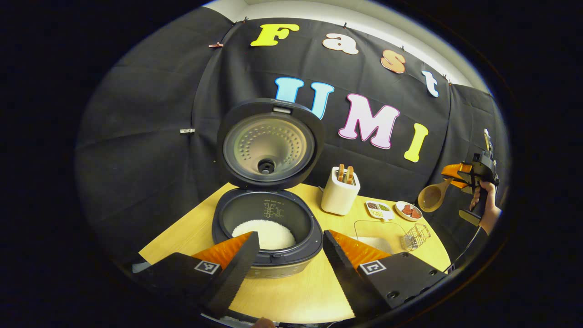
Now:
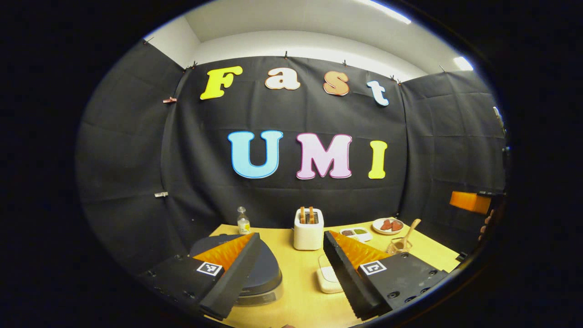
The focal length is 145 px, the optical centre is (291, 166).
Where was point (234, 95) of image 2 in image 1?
[289, 46]
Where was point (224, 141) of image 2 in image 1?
[270, 84]
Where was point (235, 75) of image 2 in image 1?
[291, 31]
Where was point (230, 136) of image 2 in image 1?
[278, 80]
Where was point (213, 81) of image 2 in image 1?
[266, 32]
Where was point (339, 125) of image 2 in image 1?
[389, 97]
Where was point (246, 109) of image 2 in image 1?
[300, 59]
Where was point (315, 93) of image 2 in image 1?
[372, 63]
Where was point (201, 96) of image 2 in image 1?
[252, 43]
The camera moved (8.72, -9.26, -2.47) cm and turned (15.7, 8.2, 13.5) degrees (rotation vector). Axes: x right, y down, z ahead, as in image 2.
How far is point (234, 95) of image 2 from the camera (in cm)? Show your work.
Same point in image 1: (289, 46)
Lens distortion: too large to triangulate
Estimated depth ≈ 79.9 cm
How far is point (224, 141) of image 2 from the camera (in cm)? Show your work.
Same point in image 1: (270, 84)
Lens distortion: too large to triangulate
Estimated depth ≈ 80.3 cm
